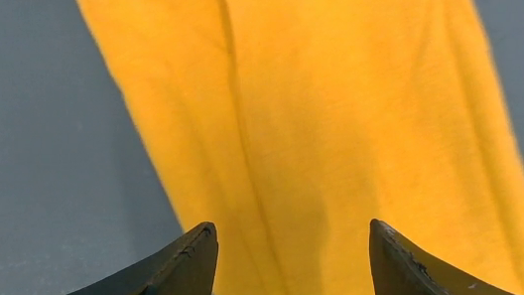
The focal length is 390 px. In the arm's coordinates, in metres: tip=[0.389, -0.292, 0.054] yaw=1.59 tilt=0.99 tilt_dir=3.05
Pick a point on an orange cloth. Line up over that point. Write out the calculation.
Orange cloth: pixel (309, 83)
Spot straight below the gripper: (282, 230)
Error right in the image ≈ 0.013 m
Error up in the image ≈ 0.068 m
Image right, in the arm's axes = (cos(yaw), sin(yaw)) = (cos(1.59), sin(1.59)) = (-0.019, 1.000)
Image up, in the arm's axes = (-sin(yaw), cos(yaw)) = (-1.000, -0.019)
Move = error right · image right + error up · image up = 0.013 · (-0.019, 1.000) + 0.068 · (-1.000, -0.019) = (-0.068, 0.012) m
New position = tip + move = (0.389, -0.292) + (-0.068, 0.012) = (0.321, -0.280) m
Length of the move = √((-0.068)² + 0.012²) = 0.069 m
Already lined up (within 0.02 m)? 0.069 ≥ 0.02, so no
